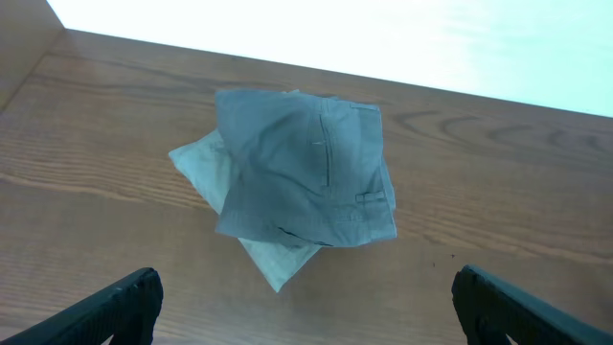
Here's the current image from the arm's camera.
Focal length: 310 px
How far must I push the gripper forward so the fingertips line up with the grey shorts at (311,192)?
31.2 centimeters ahead.
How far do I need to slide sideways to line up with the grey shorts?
Maybe 0.4 centimeters to the right.
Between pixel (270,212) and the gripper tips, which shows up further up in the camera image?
In the camera image, pixel (270,212) appears further up.
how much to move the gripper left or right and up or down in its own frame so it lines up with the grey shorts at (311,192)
It's 0.4 centimeters to the right and 14.5 centimeters down.
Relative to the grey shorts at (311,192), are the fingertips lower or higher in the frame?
The fingertips are lower in the frame.
